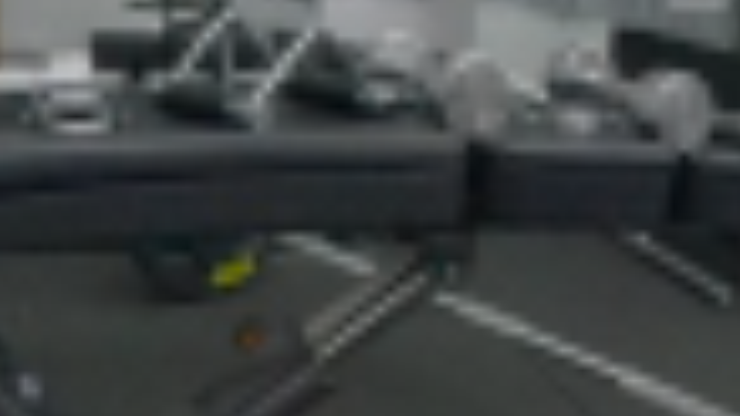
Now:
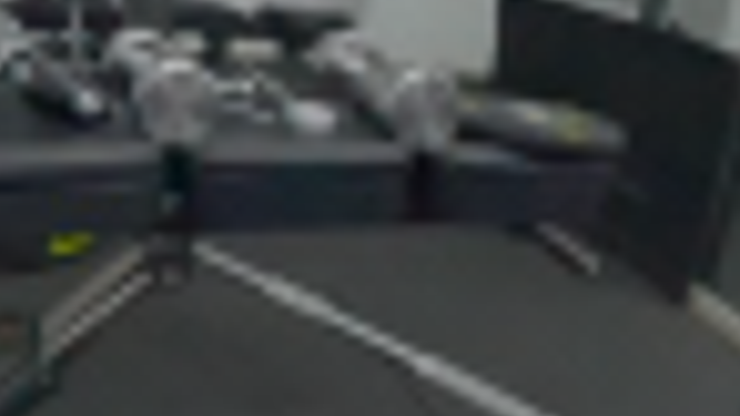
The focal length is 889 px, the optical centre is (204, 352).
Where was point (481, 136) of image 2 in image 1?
[728, 141]
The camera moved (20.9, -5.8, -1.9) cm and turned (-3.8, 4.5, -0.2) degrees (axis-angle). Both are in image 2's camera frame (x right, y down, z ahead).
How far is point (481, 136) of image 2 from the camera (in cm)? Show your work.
In image 1: (728, 141)
Lens distortion: too large to triangulate
Estimated depth ≈ 86.2 cm
